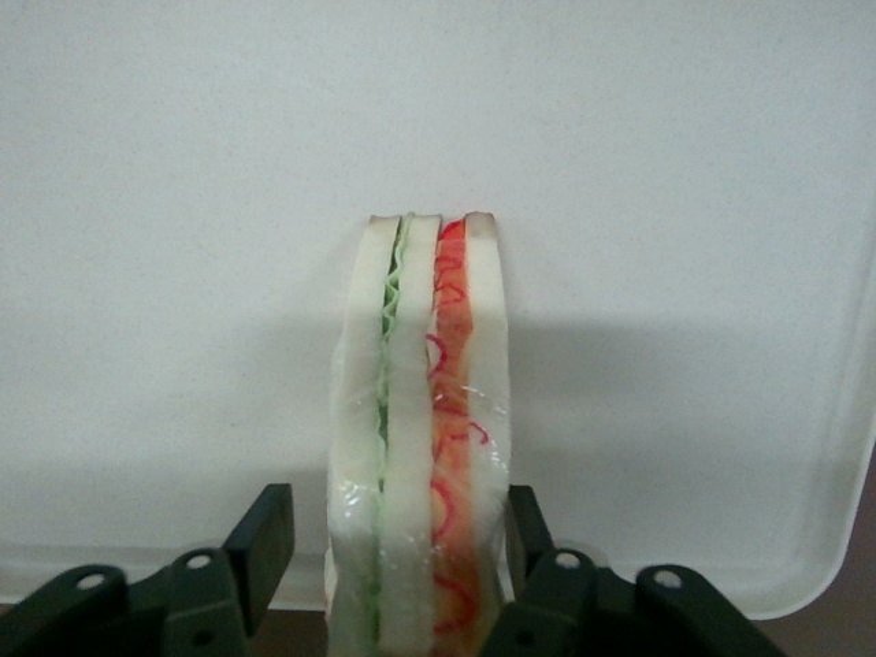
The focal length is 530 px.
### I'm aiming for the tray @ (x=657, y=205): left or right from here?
Right.

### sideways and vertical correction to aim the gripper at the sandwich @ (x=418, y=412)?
Right 6 mm, up 33 mm.

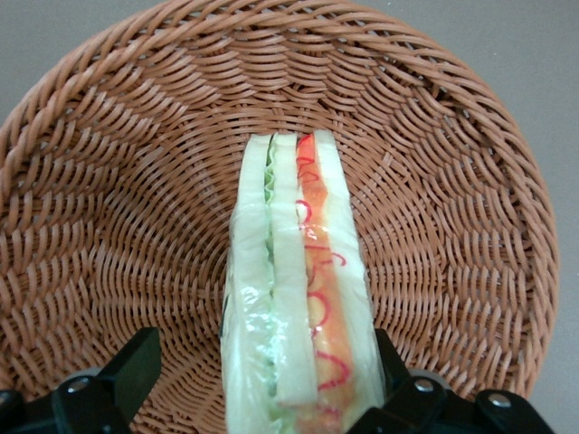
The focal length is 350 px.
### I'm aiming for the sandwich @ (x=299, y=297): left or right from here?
Right.

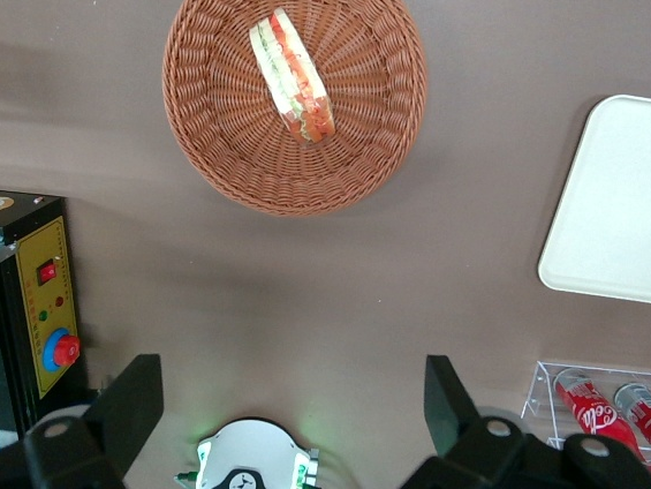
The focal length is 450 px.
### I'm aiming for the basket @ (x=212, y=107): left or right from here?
Left.

